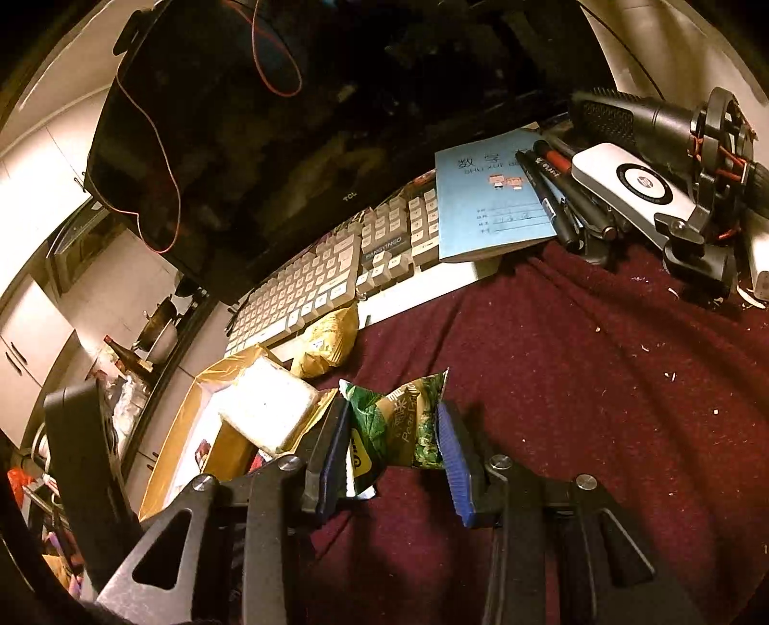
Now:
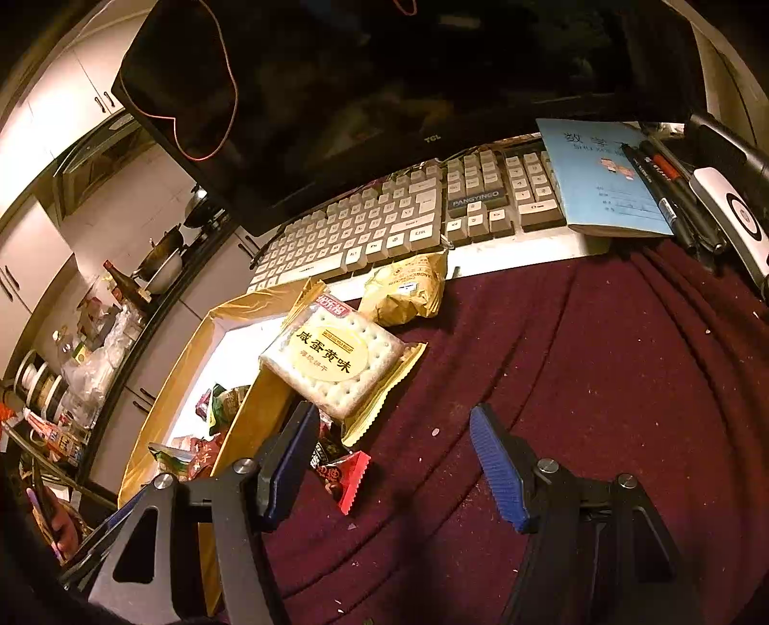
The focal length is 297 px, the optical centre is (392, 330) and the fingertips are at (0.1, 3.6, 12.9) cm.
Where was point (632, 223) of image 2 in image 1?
[507, 238]
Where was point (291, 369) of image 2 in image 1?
[241, 422]
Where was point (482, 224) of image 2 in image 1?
[382, 273]
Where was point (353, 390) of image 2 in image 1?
[284, 433]
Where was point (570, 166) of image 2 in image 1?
[455, 196]
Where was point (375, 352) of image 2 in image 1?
[298, 401]
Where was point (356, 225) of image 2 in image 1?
[297, 289]
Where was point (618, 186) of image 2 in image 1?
[502, 201]
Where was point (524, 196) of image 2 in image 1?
[418, 237]
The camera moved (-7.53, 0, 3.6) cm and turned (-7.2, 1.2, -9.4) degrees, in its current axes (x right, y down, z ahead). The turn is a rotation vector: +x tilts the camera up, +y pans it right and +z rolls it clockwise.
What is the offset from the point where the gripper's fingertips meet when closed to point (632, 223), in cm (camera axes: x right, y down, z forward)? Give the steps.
Match in image 1: (507, 238)
Lens distortion: too large to triangulate
Depth ≈ 14.1 cm
Right of the camera ≈ 16.3 cm
Down from the camera ≈ -7.2 cm
Offset = (right, down, depth) - fingertips = (16.3, -7.2, 14.1) - (0.1, 3.6, 12.9) = (16.2, -10.8, 1.2) cm
Between the fingers? no
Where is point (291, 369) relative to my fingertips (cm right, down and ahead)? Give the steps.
Match in image 1: (241, 422)
Lens distortion: too large to triangulate
Depth ≈ 18.7 cm
Right of the camera ≈ -6.6 cm
Down from the camera ≈ 2.6 cm
Offset = (right, down, depth) - fingertips = (-6.6, 2.6, 18.7) - (0.1, 3.6, 12.9) = (-6.7, -1.0, 5.8) cm
Between the fingers? no
